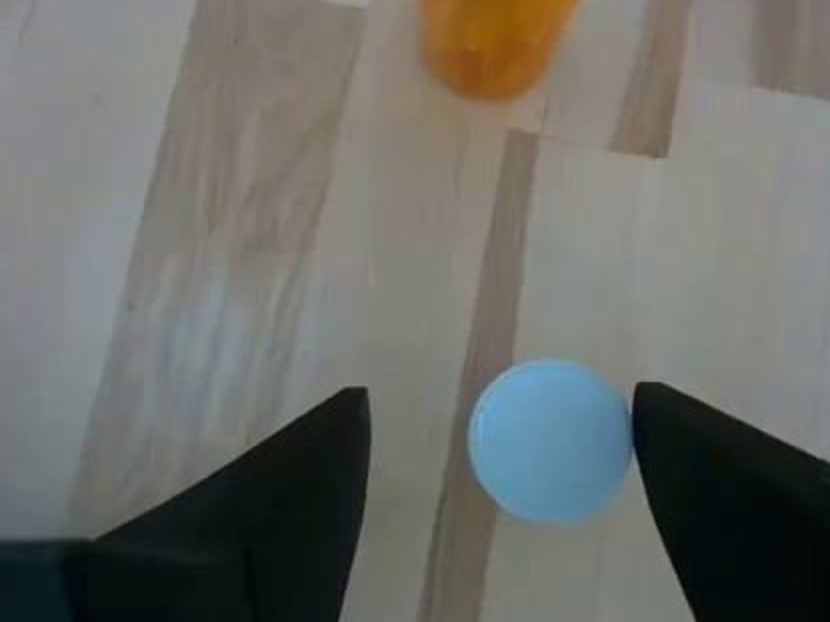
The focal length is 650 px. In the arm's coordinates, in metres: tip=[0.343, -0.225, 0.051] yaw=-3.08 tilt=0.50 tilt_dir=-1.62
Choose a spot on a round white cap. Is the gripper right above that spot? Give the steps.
Round white cap: pixel (549, 427)
Going straight down, the gripper lands at: (497, 413)
Offset right in the image ≈ 0.008 m
Offset up in the image ≈ -0.002 m
Image right, in the arm's axes = (cos(yaw), sin(yaw)) = (cos(-3.08), sin(-3.08)) = (-0.998, -0.062)
Image up, in the arm's axes = (-sin(yaw), cos(yaw)) = (0.062, -0.998)
Move = offset right × image right + offset up × image up = 0.008 × (-0.998, -0.062) + (-0.002) × (0.062, -0.998) = (-0.008, 0.002) m
Goal = tip + move = (0.343, -0.225) + (-0.008, 0.002) = (0.335, -0.223) m
Distance to move = √((-0.008)² + 0.002²) = 0.008 m
Lined up (within 0.02 m)? 0.008 < 0.02, so yes
